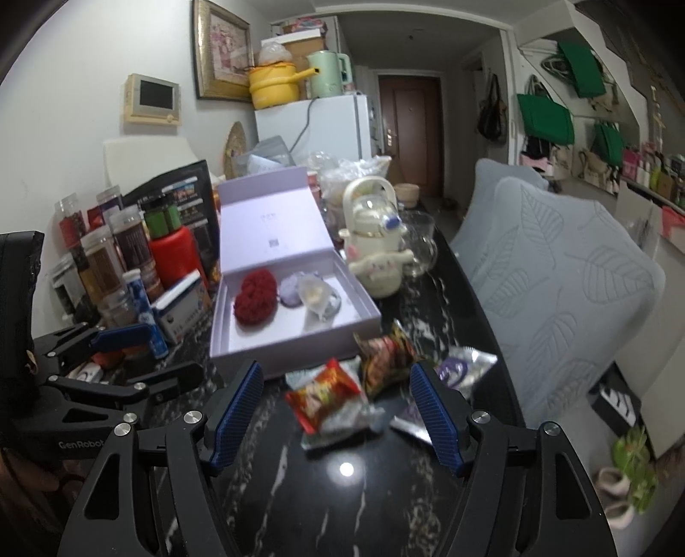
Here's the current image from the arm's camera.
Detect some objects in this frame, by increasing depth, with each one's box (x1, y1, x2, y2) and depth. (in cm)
red snack packet: [285, 359, 361, 434]; 22.7 cm
silver purple snack packet: [390, 347, 497, 445]; 25.0 cm
brown snack packet: [355, 320, 418, 398]; 28.2 cm
white electric kettle: [339, 176, 413, 299]; 38.4 cm
dark red scrunchie: [234, 269, 277, 326]; 39.7 cm
glass cup: [400, 211, 438, 278]; 44.4 cm
lavender gift box: [210, 167, 381, 380]; 53.9 cm
yellow pot: [249, 62, 319, 110]; 84.6 cm
gray chair: [450, 159, 548, 276]; 86.6 cm

